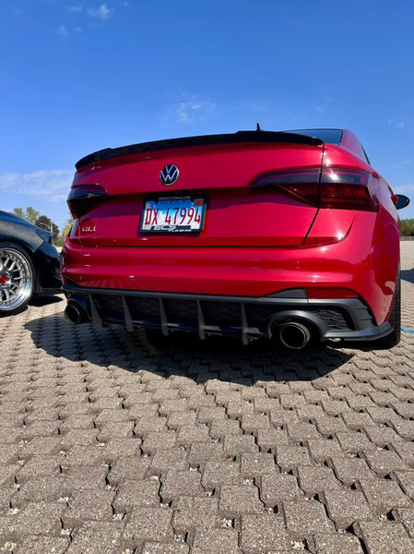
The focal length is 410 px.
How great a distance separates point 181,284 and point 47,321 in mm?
2868

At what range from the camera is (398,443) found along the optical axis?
6.17 ft

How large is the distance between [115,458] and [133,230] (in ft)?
4.60

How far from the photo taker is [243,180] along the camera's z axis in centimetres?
228

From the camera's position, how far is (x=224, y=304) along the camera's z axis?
2.38 m

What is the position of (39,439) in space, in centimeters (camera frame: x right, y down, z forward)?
(-79, 77, 196)

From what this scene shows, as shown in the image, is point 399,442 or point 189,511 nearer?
point 189,511

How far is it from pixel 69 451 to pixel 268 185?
64.0 inches

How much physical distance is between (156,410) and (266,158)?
4.89 feet

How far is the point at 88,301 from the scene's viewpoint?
2908 mm

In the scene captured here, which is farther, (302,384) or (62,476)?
(302,384)

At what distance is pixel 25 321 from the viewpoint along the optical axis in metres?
4.76

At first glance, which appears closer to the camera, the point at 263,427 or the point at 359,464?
the point at 359,464

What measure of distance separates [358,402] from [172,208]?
5.12 ft

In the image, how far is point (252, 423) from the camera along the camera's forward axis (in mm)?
2084

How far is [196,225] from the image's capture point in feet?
8.03

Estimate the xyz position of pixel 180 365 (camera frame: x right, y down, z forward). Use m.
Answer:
(-0.19, 0.63, 2.99)

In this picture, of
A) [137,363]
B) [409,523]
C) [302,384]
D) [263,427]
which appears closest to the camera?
[409,523]

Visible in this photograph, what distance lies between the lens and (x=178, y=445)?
1879 millimetres

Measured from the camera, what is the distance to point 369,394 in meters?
2.45

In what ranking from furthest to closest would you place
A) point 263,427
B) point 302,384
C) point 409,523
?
point 302,384, point 263,427, point 409,523

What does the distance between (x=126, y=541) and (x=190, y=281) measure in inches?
54.4

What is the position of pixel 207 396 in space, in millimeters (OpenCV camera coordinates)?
(0, 698, 2426)
